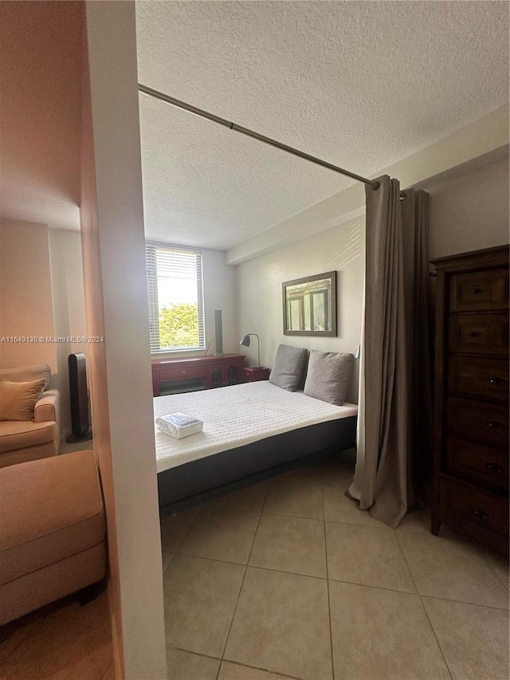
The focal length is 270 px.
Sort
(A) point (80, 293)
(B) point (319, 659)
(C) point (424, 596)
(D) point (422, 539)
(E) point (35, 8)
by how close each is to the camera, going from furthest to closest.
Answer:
1. (A) point (80, 293)
2. (D) point (422, 539)
3. (C) point (424, 596)
4. (B) point (319, 659)
5. (E) point (35, 8)

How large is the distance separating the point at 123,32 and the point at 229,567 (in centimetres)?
222

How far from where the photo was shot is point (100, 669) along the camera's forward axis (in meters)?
1.03

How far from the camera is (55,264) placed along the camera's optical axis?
304 cm

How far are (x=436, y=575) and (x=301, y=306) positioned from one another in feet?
7.82

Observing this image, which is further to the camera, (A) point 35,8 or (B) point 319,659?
(B) point 319,659

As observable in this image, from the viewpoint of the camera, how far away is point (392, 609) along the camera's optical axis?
1.23m

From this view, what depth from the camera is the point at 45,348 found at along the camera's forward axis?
295cm

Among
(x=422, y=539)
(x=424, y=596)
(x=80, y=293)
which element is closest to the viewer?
(x=424, y=596)

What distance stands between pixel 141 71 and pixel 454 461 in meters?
2.56

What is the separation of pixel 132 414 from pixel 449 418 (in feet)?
5.54

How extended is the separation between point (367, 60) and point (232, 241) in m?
2.74

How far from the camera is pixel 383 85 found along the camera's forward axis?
4.33ft

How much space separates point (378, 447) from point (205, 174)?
92.9 inches

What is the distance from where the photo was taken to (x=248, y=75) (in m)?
1.25

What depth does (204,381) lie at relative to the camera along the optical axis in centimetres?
377

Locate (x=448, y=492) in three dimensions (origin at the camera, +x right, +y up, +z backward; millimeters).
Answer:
(1120, -882, -1549)

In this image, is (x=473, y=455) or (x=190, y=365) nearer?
(x=473, y=455)

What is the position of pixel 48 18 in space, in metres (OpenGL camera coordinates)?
(-0.70, 1.09, -0.91)

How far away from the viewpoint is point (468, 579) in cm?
137

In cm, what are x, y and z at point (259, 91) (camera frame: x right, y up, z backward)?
(2, 125, -134)

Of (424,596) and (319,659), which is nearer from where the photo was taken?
(319,659)

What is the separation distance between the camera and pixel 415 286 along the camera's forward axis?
1895mm
